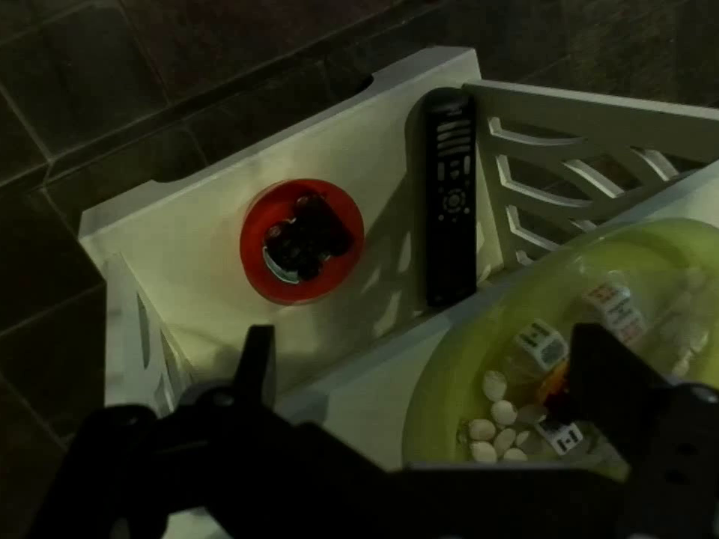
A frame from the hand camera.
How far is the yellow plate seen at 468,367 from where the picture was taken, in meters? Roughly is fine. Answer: 0.25 m
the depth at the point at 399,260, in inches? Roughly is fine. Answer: 23 in
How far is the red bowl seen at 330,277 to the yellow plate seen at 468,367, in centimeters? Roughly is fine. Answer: 28 cm
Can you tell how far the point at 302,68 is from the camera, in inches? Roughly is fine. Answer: 22 in
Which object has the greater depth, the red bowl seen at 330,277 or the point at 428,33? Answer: The point at 428,33
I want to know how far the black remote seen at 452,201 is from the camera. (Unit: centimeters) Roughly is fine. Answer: 56 cm
